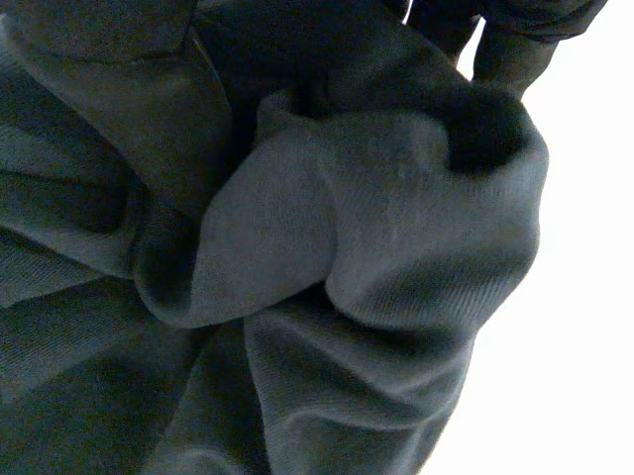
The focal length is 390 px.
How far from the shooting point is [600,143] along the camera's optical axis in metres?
0.562

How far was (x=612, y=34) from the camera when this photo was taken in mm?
612

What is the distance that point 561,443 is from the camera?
1.510 ft

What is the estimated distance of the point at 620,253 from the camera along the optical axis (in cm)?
51.3

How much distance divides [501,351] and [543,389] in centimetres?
6.3

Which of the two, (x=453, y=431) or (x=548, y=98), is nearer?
(x=453, y=431)

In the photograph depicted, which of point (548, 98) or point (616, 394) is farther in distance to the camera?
point (548, 98)

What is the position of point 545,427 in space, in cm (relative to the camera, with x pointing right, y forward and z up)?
(28.0, 46.7, -23.4)

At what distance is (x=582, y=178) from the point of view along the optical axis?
1.805ft

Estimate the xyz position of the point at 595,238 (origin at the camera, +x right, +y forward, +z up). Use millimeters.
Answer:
(382, 523, -6)

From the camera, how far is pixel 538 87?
601mm

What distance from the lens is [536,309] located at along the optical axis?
50.8 cm

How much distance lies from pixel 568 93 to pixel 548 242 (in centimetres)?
24.7

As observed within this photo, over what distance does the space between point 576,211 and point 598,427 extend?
0.900 feet

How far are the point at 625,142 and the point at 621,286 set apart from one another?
8.44 inches

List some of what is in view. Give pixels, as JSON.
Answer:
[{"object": "bunched cloth", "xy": [327, 278]}]

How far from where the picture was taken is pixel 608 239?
520mm
